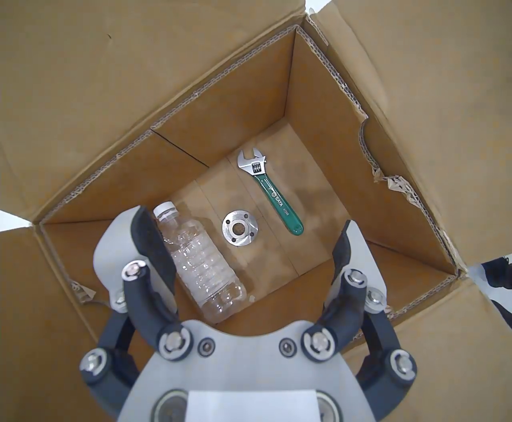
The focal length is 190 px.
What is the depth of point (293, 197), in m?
0.30
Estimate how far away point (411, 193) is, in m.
0.14
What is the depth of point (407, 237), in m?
0.18
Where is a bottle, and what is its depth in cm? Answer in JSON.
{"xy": [199, 266], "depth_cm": 30.1}
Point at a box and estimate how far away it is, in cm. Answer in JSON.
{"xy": [223, 119], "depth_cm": 20.9}
